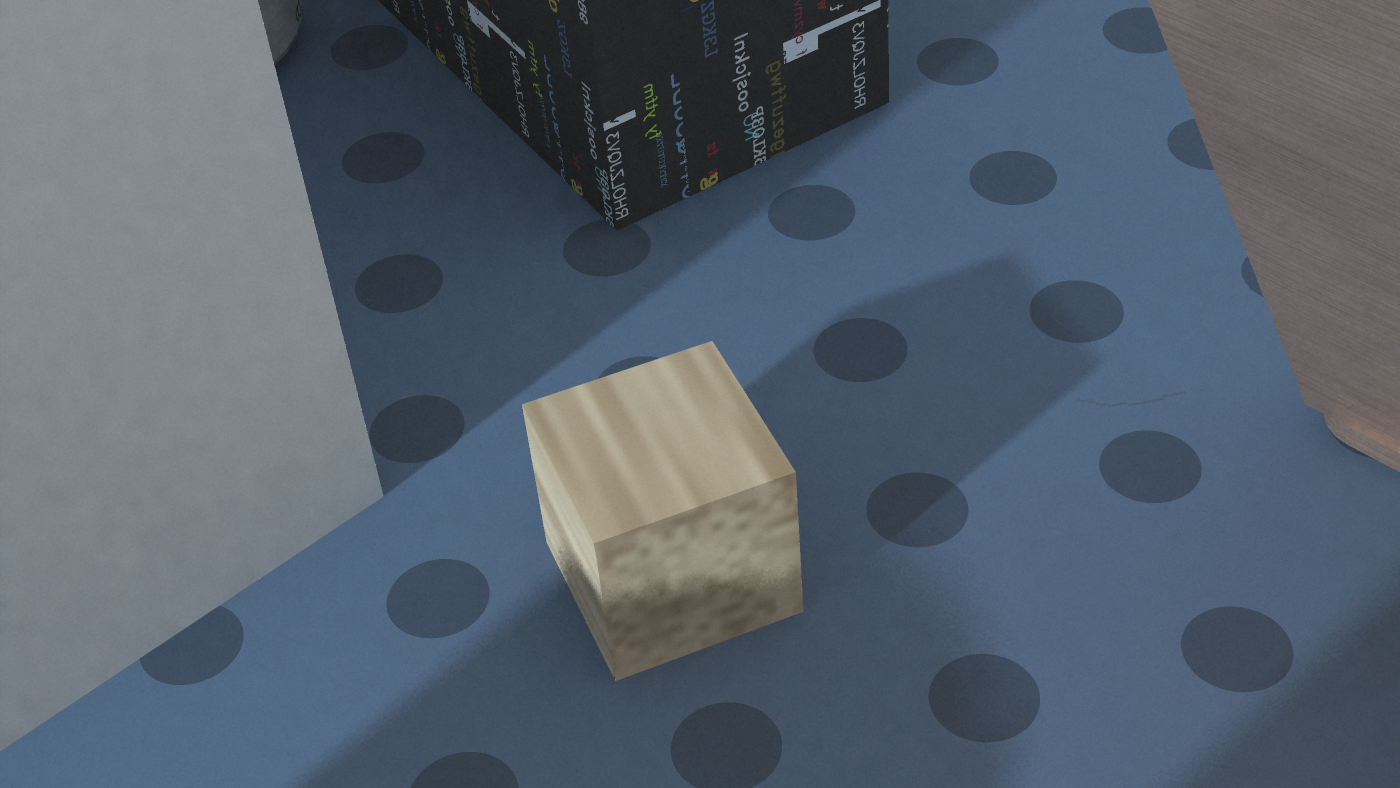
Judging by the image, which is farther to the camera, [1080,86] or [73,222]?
[1080,86]

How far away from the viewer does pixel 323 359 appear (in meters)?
0.338

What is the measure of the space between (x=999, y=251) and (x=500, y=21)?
107 mm

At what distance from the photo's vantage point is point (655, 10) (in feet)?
1.261

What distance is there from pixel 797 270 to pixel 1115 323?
60 millimetres

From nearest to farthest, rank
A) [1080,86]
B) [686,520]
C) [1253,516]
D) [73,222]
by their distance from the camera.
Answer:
1. [73,222]
2. [686,520]
3. [1253,516]
4. [1080,86]

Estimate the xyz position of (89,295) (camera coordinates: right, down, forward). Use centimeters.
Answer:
(-8.6, -1.4, 29.9)

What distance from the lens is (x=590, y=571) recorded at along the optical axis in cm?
32.1

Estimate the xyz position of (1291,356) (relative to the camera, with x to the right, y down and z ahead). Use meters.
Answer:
(0.094, -0.006, 0.337)

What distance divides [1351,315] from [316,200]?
21.2cm

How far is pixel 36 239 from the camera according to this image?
0.946ft

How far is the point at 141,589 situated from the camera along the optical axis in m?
0.335

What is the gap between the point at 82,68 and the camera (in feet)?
0.919

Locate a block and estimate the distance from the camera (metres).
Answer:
(666, 508), 0.314 metres

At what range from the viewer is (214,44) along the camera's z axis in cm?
29.3

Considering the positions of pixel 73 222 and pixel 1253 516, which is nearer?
pixel 73 222

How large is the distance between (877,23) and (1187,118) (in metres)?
0.065

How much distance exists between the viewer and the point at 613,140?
0.397 meters
